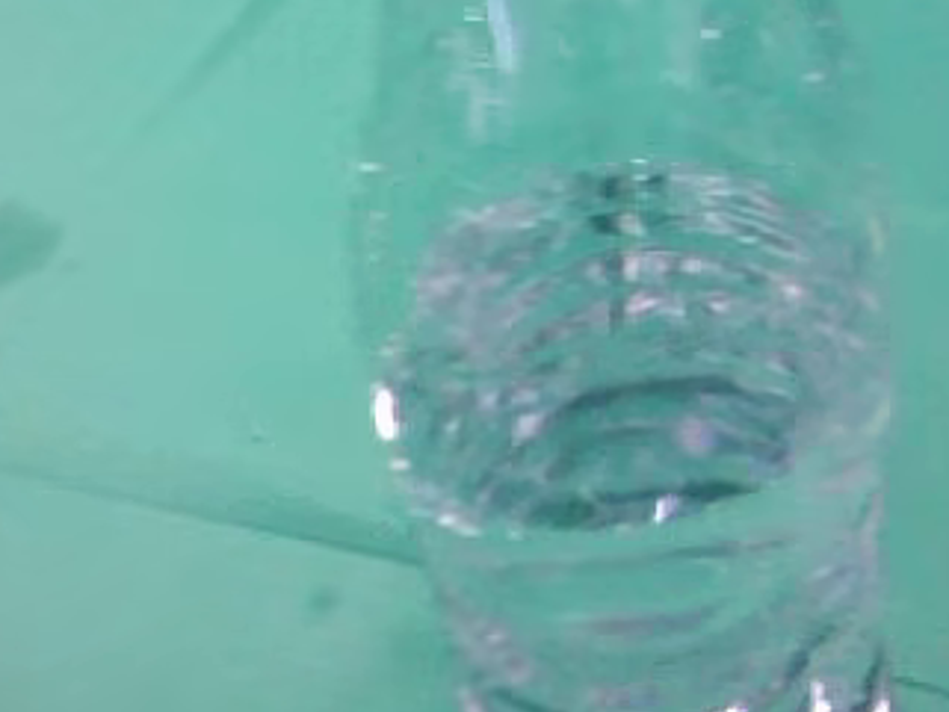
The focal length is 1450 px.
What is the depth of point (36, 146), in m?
0.410
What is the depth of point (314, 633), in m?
0.261
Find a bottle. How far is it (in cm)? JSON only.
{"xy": [643, 568], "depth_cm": 14.0}
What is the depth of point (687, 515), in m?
0.137
